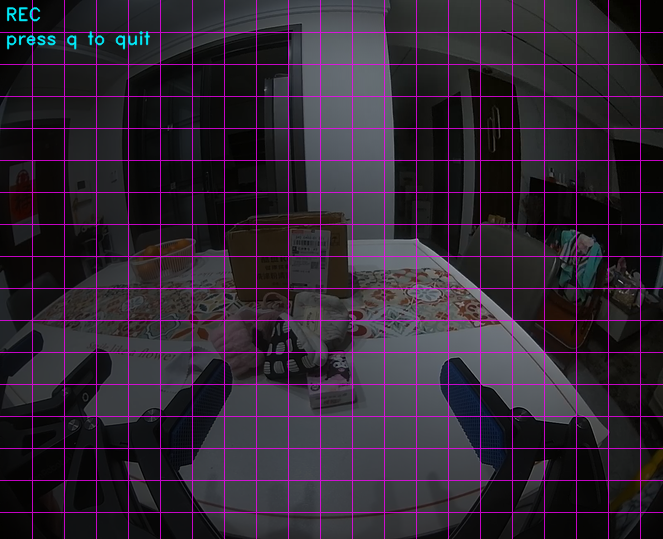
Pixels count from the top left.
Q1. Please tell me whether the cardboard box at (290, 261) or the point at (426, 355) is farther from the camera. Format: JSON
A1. {"estimate": "cardboard box at (290, 261)"}

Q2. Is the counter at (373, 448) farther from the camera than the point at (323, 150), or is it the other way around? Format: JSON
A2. {"estimate": "point at (323, 150)"}

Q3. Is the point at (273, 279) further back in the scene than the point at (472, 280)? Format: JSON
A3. {"estimate": false}

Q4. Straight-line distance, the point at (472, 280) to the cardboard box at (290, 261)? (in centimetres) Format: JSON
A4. {"estimate_cm": 48.4}

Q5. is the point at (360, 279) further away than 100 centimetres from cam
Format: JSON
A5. {"estimate": false}

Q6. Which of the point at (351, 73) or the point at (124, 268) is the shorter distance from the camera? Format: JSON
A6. {"estimate": "point at (124, 268)"}

